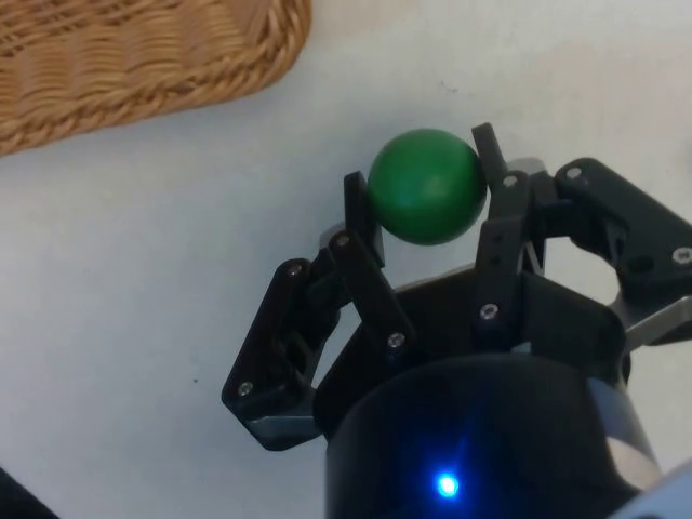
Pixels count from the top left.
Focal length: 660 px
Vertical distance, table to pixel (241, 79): 66 mm.
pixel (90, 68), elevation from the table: 40 mm.
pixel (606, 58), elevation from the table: 0 mm.
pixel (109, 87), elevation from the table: 55 mm.
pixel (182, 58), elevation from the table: 46 mm.
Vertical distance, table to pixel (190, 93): 65 mm.
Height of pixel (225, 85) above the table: 65 mm.
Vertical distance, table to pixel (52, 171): 0 mm.
